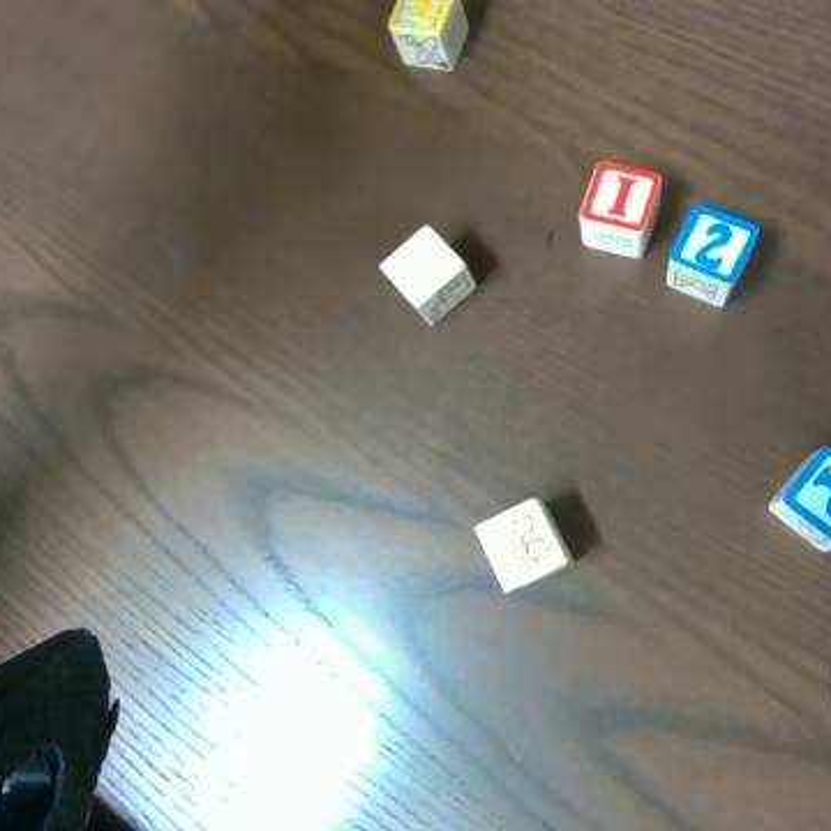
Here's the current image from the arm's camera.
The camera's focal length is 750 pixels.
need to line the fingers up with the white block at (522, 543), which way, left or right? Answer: right
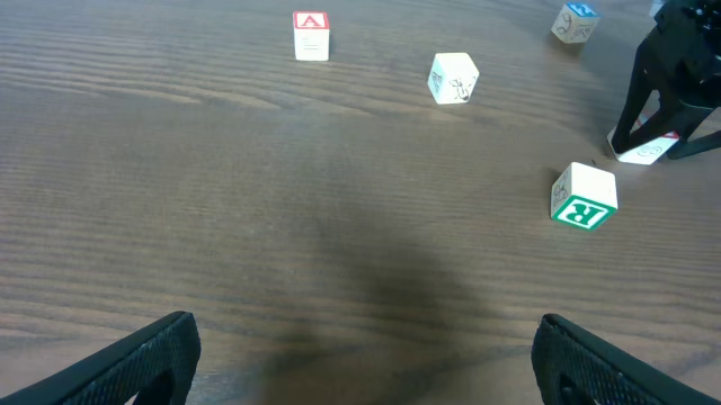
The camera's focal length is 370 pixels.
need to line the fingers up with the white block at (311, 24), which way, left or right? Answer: left
